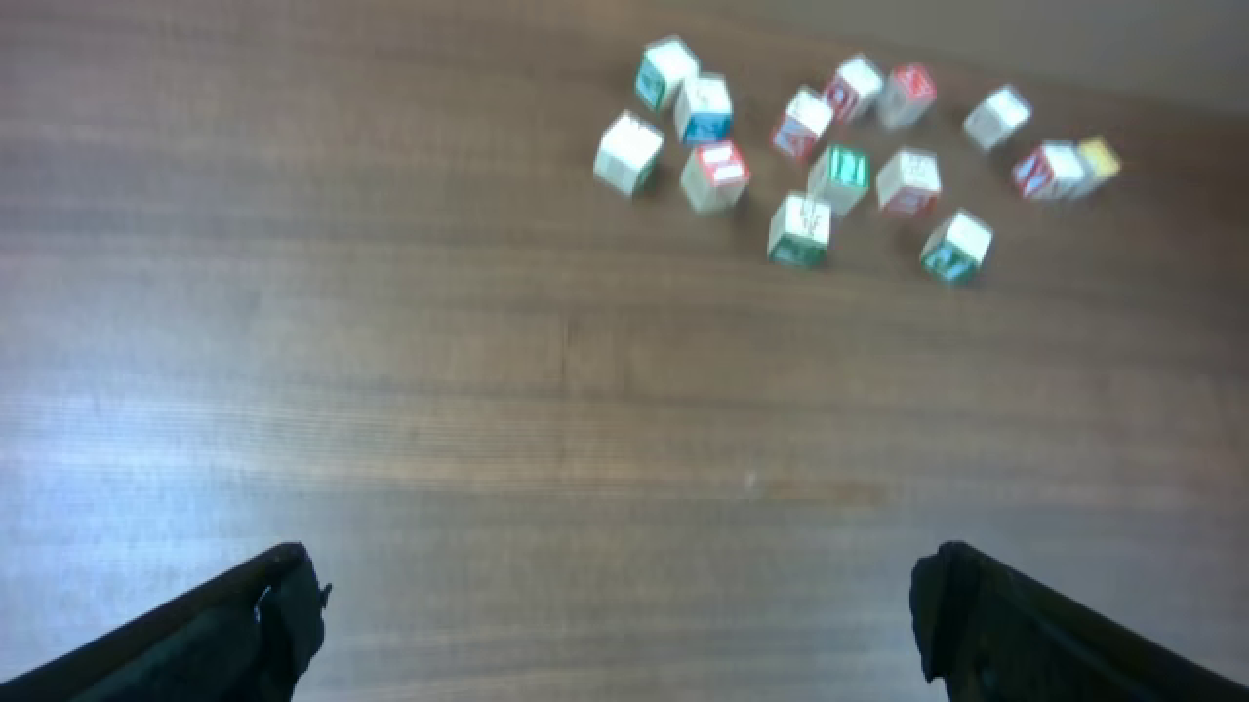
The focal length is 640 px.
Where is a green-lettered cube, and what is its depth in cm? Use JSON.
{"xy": [957, 246], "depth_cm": 42.3}
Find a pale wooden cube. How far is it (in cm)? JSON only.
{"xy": [631, 145], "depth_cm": 39.0}
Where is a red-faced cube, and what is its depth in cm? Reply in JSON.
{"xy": [908, 96], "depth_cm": 47.7}
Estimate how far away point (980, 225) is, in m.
0.478
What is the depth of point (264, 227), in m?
0.346
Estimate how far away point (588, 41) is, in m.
0.462
